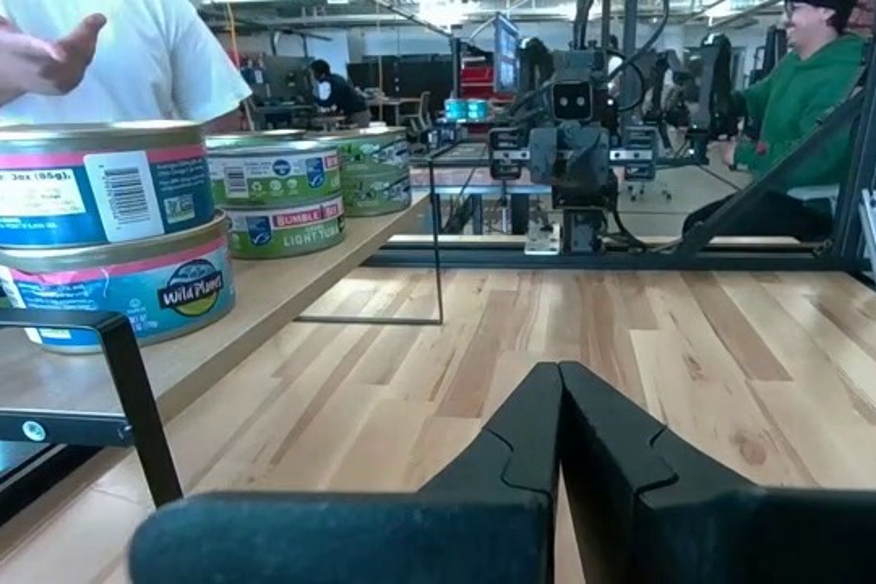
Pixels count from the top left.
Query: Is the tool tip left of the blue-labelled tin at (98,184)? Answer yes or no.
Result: No.
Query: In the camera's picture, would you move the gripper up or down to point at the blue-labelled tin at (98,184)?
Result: Up.
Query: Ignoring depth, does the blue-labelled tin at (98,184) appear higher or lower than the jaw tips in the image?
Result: Higher.
